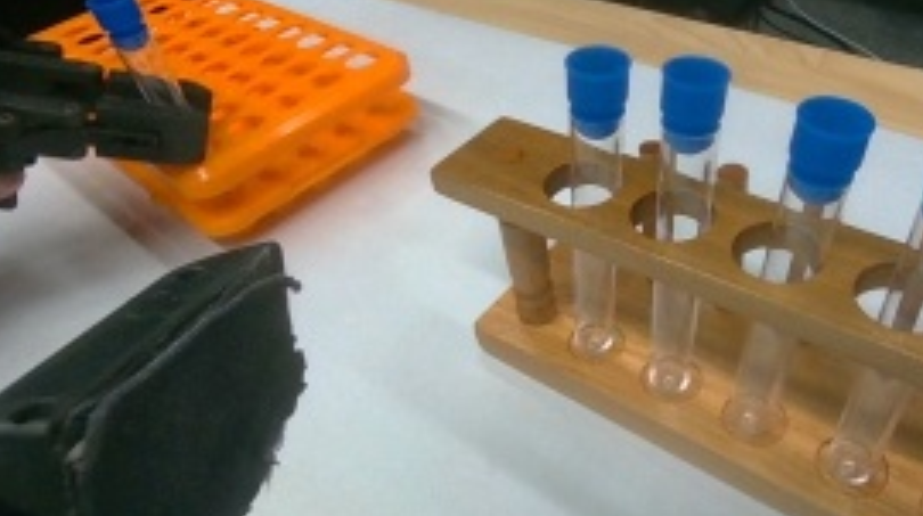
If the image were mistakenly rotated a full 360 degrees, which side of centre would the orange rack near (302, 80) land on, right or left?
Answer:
left
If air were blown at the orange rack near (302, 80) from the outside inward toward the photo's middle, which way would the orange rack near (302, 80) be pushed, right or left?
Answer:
right
